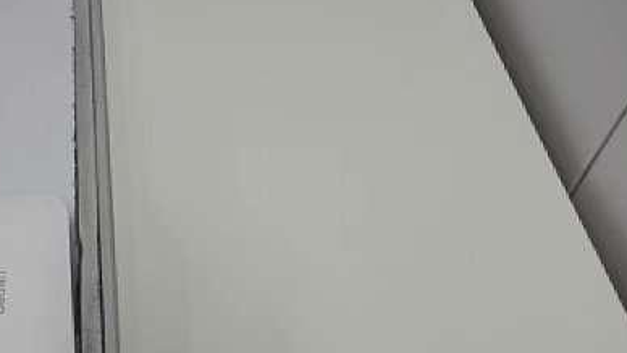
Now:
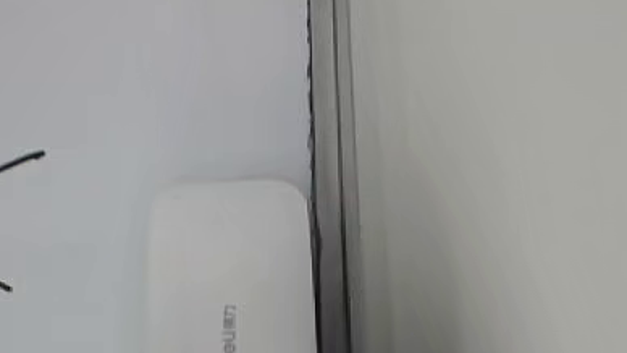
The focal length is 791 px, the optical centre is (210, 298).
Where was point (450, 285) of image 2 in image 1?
[182, 281]
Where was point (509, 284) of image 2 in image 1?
[226, 279]
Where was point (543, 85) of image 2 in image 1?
[248, 154]
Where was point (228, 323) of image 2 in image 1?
[0, 283]
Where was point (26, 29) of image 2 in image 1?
out of view
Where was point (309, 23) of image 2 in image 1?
[75, 106]
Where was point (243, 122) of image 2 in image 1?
[21, 168]
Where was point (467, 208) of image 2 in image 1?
[195, 230]
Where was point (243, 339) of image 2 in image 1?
[11, 296]
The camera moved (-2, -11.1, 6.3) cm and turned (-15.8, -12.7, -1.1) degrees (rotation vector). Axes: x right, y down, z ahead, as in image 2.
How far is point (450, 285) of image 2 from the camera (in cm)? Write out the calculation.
Match in image 1: (182, 281)
Lens distortion: small
Without the rotation = (182, 281) rotated by (15.8, 12.7, 1.1) degrees = (366, 54)
Shift in y = 54 - 285 = -231 px
Pixels from centre = 54 - 298 = -244 px
Depth = (focal length * move down - pixels from centre * move ahead) / shift = (791 * (-11.1) - (-244) * 6.3) / (-231) = (-8780.1 - (-1537.2)) / (-231) = -7242.9 / (-231) = 31.4 cm
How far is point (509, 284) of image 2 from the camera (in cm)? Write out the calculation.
Match in image 1: (226, 279)
Lens distortion: small
Without the rotation = (226, 279) rotated by (15.8, 12.7, 1.1) degrees = (414, 51)
Shift in y = 51 - 284 = -233 px
Pixels from centre = 51 - 298 = -247 px
Depth = (focal length * move down - pixels from centre * move ahead) / shift = (791 * (-11.1) - (-247) * 6.3) / (-233) = (-8780.1 - (-1556.1)) / (-233) = -7224 / (-233) = 31.0 cm
